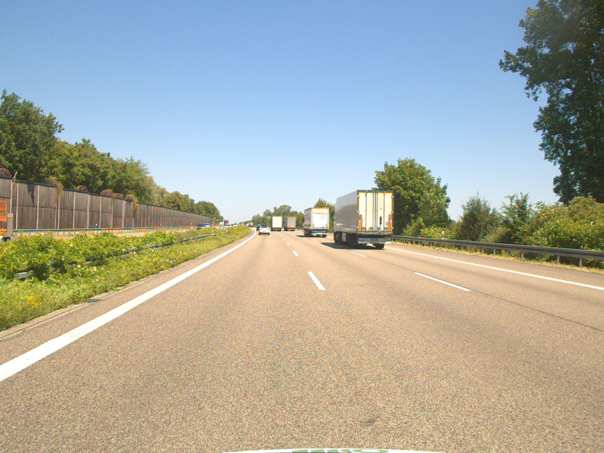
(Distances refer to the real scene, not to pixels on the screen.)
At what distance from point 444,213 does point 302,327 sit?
5503 cm

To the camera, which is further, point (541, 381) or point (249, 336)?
point (249, 336)

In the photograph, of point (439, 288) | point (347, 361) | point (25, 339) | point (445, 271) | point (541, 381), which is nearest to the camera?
point (541, 381)

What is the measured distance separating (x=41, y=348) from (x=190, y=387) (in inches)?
108

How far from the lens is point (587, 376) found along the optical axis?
250 inches

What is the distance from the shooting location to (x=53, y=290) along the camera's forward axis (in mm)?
12610

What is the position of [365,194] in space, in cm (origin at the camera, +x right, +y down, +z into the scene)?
(437, -210, 4178)

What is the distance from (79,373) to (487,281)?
1341 cm

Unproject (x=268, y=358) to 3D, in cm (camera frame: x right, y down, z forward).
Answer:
(-38, 145, 705)

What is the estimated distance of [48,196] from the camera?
67.7 meters

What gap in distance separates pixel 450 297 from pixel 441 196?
154 ft

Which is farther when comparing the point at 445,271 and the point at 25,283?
the point at 445,271

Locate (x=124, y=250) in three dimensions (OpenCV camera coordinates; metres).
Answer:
(-5.79, 0.74, 19.89)

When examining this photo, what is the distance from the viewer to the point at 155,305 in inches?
458

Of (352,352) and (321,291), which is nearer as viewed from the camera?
(352,352)

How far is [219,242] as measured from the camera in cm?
4361

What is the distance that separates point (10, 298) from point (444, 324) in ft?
22.8

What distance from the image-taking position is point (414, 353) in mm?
7472

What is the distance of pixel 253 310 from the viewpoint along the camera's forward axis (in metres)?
11.0

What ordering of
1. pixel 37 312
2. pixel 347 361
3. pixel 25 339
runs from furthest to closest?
pixel 37 312
pixel 25 339
pixel 347 361

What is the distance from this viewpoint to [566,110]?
218 feet

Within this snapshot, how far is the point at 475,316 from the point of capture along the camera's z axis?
34.5 feet

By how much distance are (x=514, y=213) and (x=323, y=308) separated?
29927 millimetres
